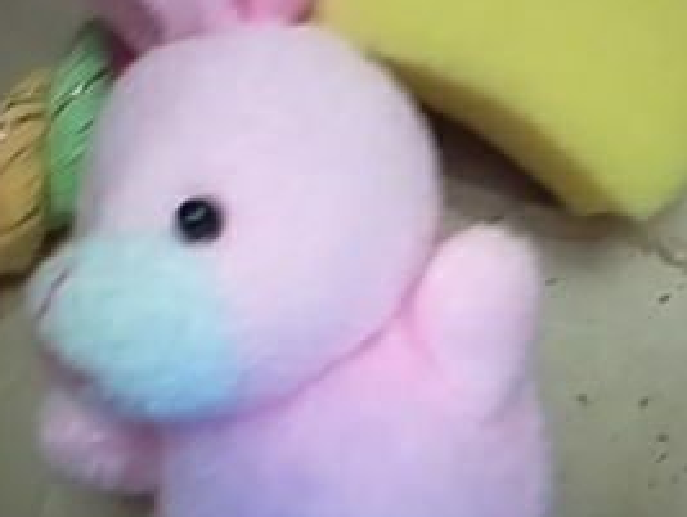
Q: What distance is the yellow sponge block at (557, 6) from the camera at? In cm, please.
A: approx. 8.9cm
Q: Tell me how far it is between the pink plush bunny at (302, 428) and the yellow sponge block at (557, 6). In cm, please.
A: approx. 5.1cm
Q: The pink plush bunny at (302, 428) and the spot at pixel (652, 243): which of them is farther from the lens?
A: the spot at pixel (652, 243)
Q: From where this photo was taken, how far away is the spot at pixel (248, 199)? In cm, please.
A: approx. 7.5cm
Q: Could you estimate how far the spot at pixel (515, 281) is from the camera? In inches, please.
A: approx. 3.1in
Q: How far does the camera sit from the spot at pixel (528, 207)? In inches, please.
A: approx. 4.7in
